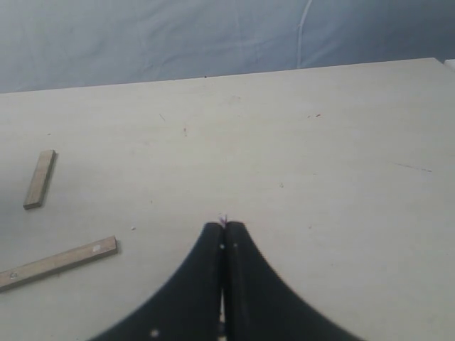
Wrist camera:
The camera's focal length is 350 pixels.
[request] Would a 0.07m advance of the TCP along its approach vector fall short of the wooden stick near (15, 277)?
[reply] Yes.
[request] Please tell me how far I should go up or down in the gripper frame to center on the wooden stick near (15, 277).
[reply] 0.145m down.
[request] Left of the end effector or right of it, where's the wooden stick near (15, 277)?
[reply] Left.
